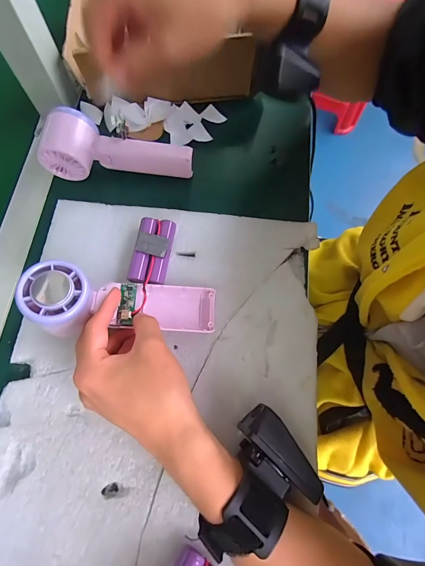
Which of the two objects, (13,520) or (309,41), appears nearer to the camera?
(13,520)

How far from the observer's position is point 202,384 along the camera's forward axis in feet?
0.88

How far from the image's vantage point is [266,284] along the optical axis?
0.991 ft

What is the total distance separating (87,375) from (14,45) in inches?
13.23

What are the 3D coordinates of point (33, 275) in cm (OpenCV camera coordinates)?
(-14.8, -0.6, 24.0)

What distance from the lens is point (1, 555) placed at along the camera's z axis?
226 millimetres

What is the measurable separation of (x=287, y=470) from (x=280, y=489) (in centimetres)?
1.3

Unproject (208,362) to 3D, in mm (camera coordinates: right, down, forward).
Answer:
(-5, 73, 275)

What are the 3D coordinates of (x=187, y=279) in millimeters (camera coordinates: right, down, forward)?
(-25, -3, 303)

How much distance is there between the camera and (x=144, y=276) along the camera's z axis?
28.3cm

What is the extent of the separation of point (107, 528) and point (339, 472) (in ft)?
1.01

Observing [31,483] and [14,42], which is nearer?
[31,483]

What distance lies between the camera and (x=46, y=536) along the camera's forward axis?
0.23 meters

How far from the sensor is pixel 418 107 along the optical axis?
284 millimetres

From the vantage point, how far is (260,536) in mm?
179

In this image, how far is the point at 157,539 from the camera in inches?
9.12

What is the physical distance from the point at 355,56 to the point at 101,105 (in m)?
0.29

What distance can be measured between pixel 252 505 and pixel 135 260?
21.3cm

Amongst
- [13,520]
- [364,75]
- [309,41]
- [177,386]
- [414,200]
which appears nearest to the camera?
[177,386]

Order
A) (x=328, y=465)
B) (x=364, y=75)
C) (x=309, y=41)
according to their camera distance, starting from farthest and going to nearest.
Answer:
(x=328, y=465) > (x=364, y=75) > (x=309, y=41)

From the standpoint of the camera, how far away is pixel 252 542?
17.7cm

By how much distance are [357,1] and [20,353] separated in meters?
0.45

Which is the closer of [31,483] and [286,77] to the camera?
[31,483]
